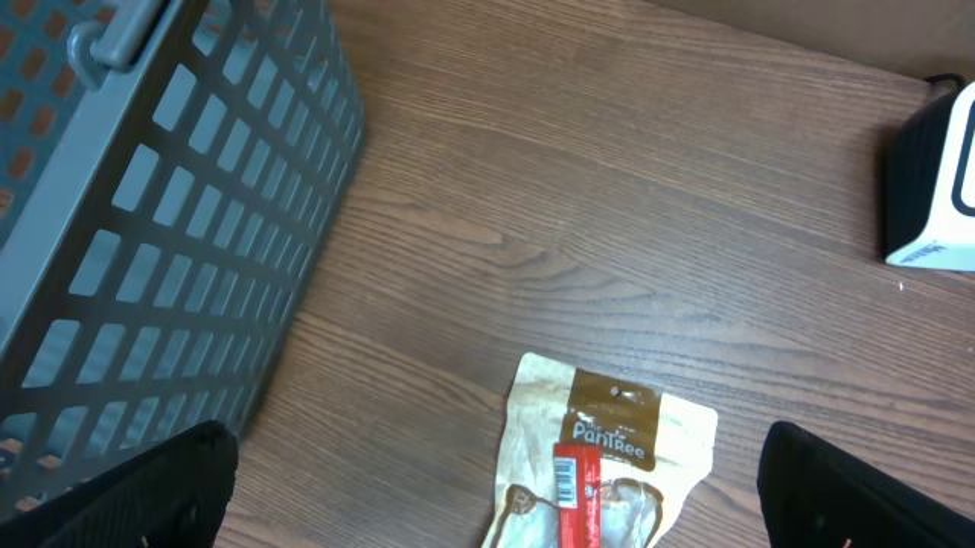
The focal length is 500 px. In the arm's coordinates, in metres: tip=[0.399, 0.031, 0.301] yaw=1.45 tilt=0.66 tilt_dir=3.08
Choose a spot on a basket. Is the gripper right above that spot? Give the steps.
Basket: pixel (153, 197)
Where the gripper would land: (506, 396)
Error right in the image ≈ -0.138 m
Error up in the image ≈ 0.083 m
Image right, in the arm's axes = (cos(yaw), sin(yaw)) = (cos(1.45), sin(1.45)) = (0.121, 0.993)
Image up, in the arm's axes = (-sin(yaw), cos(yaw)) = (-0.993, 0.121)
Move = error right × image right + error up × image up = -0.138 × (0.121, 0.993) + 0.083 × (-0.993, 0.121) = (-0.099, -0.127) m
Goal = tip + move = (0.399, 0.031) + (-0.099, -0.127) = (0.300, -0.096) m
Distance to move = √((-0.099)² + (-0.127)²) = 0.161 m
Lined up (within 0.02 m)? 0.161 ≥ 0.02, so no
